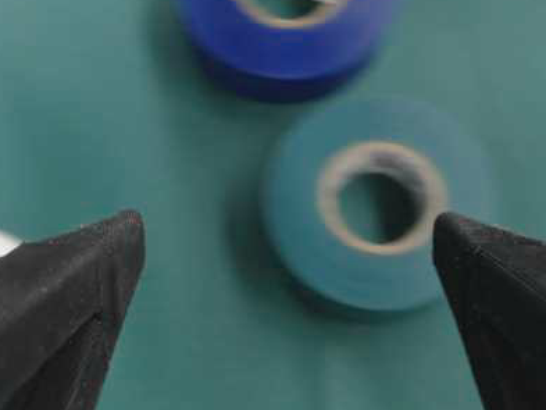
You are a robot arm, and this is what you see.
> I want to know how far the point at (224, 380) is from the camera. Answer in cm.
About 26.6 centimeters.
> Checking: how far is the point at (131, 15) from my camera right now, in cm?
About 30.8 centimeters.
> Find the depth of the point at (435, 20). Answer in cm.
About 31.5 centimeters.
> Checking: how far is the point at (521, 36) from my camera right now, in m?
About 0.314 meters.
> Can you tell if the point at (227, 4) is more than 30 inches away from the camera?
No.
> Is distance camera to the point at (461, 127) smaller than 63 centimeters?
Yes.
